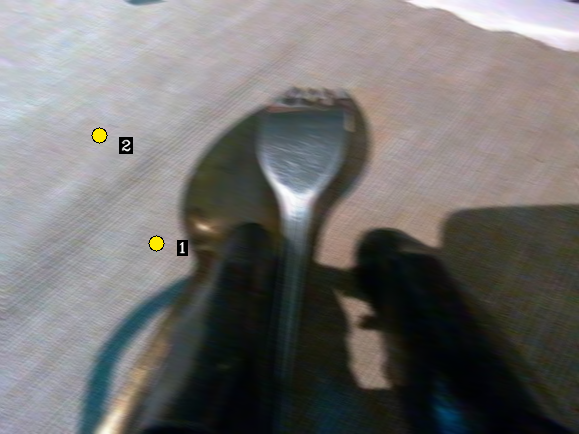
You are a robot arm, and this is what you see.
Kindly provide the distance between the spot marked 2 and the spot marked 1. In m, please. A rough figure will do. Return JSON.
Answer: {"answer_m": 0.06}
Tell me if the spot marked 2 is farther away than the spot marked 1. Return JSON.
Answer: {"answer": true}
